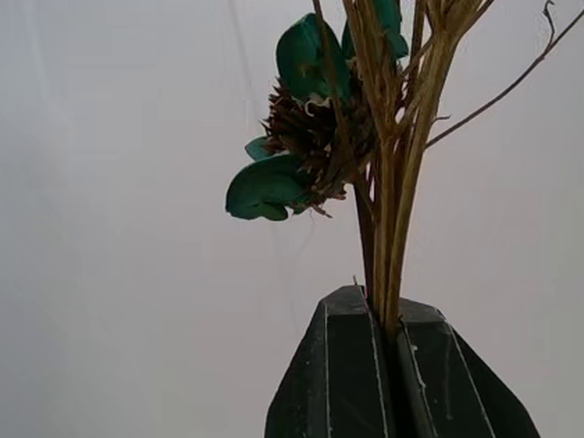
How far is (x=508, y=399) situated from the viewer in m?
0.067

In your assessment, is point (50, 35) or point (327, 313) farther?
point (50, 35)

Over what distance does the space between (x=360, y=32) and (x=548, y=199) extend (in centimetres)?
47.3

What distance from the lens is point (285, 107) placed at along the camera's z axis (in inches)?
4.16

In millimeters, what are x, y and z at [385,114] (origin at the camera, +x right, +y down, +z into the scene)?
(16, -17, 93)

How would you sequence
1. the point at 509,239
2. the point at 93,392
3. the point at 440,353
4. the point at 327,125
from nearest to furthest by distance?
the point at 440,353 < the point at 327,125 < the point at 509,239 < the point at 93,392

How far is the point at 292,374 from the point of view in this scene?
0.073 meters

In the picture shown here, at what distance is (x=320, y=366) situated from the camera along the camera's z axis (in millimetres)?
70

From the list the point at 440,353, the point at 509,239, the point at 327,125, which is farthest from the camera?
the point at 509,239

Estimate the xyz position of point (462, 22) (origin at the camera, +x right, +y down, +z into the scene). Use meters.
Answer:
(0.028, -0.032, 0.091)

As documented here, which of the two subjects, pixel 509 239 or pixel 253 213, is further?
pixel 509 239

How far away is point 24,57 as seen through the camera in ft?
2.757

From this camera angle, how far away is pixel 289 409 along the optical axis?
6.8cm

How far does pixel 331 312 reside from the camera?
8.2 cm

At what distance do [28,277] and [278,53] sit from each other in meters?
0.845

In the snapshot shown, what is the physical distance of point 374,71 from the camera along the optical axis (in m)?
0.093

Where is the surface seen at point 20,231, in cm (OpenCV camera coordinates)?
(-40.5, 2.0, 84.6)

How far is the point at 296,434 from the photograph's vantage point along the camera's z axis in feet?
0.207

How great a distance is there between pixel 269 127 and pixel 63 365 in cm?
82.3

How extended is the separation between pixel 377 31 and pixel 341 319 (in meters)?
0.047

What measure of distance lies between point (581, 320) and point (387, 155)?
0.486 metres

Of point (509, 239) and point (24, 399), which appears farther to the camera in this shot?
point (24, 399)

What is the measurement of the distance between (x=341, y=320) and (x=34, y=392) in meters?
0.905
